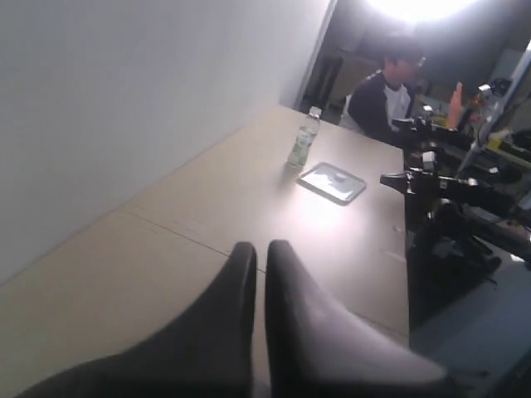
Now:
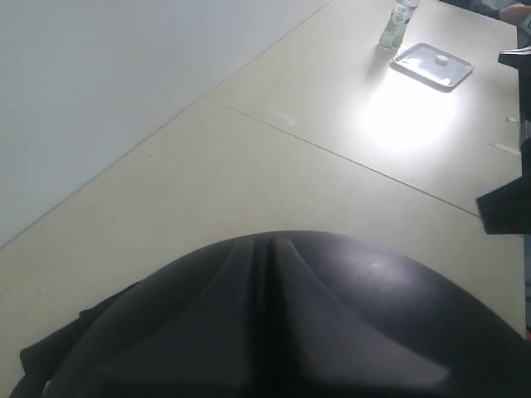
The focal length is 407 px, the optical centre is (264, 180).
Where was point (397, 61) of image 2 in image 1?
[302, 177]
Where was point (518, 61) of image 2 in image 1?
[396, 183]
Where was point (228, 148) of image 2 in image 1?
[138, 259]
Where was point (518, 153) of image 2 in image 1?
[404, 261]
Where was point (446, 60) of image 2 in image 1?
[344, 177]
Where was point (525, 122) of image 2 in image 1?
[409, 232]
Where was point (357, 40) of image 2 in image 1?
[268, 157]
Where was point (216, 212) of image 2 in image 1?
[118, 326]
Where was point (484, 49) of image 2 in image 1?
[375, 168]
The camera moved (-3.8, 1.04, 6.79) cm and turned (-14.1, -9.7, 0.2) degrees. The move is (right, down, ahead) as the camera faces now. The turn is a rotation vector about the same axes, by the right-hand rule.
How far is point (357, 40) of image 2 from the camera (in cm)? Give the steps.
Match in image 1: (268, 157)
Lens distortion: small
Corrected for the turn = (268, 157) rotated by (14.1, 9.7, -0.2) degrees = (340, 51)
Parallax in x = 340 - 357 = -17 px
Pixels from centre = 340 - 264 = 76 px
Depth = (focal length · move right - pixels from centre · move ahead) / parallax = (407 · (-3.8) - 76 · 6.79) / (-17) = (-1546.6 - 516.04) / (-17) = -2062.64 / (-17) = 121.3 cm
